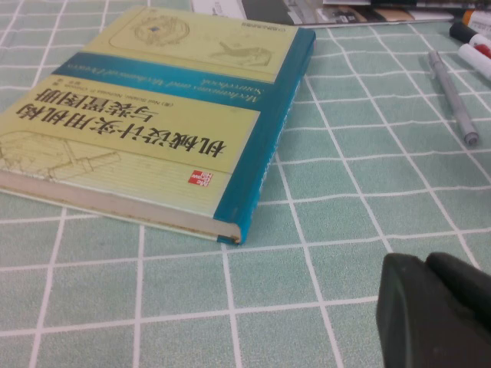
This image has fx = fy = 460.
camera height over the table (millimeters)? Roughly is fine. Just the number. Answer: 216
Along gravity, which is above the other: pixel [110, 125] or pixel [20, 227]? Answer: pixel [110, 125]
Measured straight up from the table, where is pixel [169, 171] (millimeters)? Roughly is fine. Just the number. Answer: 22
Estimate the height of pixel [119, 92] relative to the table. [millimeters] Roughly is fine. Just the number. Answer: 25
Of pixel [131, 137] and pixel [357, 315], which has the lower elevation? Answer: pixel [357, 315]
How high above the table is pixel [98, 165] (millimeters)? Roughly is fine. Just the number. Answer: 22
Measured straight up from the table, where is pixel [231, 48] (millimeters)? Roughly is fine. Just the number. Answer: 25
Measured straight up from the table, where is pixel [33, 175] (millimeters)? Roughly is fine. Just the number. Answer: 21
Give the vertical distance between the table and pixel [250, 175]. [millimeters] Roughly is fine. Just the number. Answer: 21
